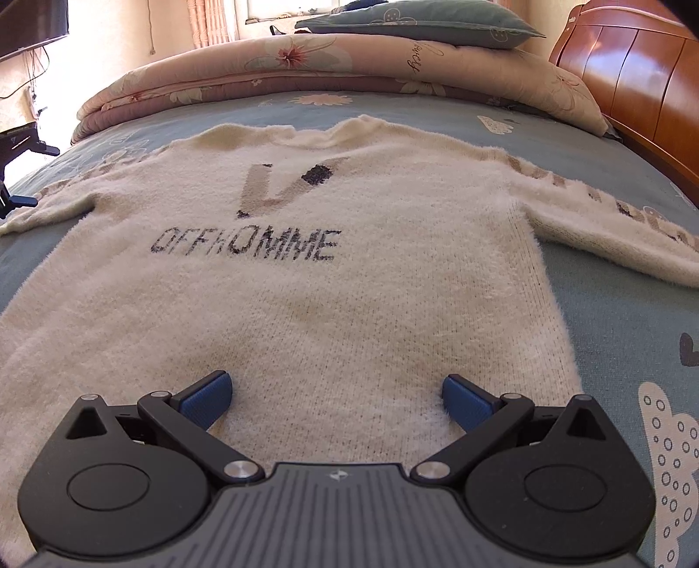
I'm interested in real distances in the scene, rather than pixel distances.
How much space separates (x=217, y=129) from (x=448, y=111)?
0.467m

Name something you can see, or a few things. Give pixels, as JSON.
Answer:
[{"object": "blue bed", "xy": [620, 314]}]

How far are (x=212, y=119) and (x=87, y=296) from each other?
55.2cm

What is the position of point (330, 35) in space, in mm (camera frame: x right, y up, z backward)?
(-23, 722, -671)

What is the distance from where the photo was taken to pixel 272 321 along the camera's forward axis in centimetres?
17.0

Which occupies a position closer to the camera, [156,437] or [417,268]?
[156,437]

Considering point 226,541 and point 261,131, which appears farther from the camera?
point 261,131

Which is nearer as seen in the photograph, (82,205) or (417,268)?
(417,268)

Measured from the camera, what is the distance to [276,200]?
0.268m

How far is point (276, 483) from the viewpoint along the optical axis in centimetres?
5.2

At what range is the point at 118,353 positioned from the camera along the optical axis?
15.8 centimetres

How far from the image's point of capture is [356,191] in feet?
0.891

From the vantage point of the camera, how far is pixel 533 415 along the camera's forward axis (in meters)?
0.077

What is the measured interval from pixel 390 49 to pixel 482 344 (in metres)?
0.826

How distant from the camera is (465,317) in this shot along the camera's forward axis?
16.5 cm

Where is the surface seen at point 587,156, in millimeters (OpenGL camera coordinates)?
(467, 270, -432)

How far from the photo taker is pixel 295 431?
0.128 metres

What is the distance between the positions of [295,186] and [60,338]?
238 mm
